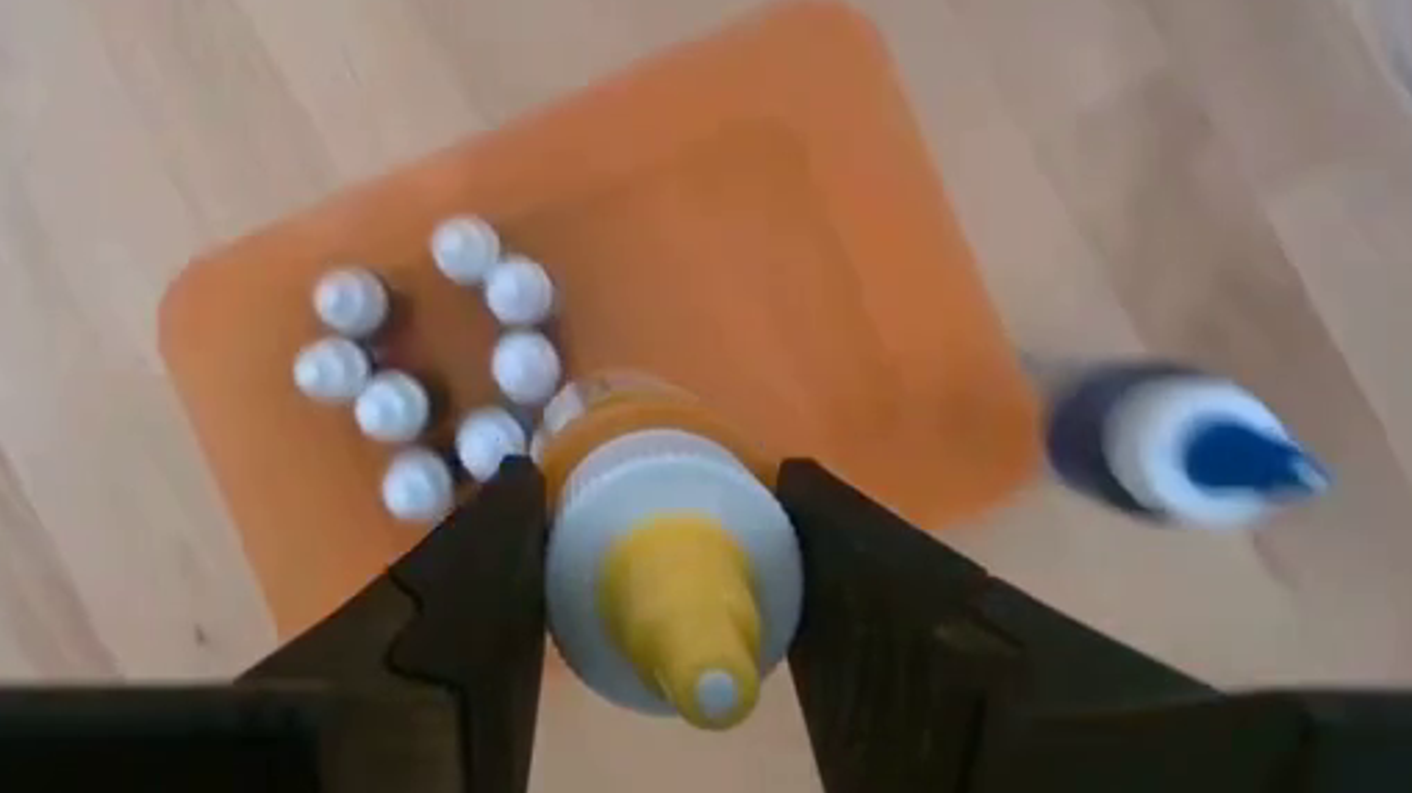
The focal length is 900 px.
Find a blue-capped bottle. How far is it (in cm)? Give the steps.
Pixel: (1172, 445)
Endpoints: (1164, 520), (1212, 378)
Size in the image = √((1212 − 1164)² + (520 − 378)²) = 150 px
Actual size ≈ 3.0 cm
Depth = focal length × actual size / size in the image = 900 × 3.0 / 150 = 18.0 cm
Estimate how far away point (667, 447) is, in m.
0.09
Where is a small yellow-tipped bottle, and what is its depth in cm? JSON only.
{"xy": [672, 558], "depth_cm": 8.2}
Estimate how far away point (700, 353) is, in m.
0.27
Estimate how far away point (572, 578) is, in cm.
8.8
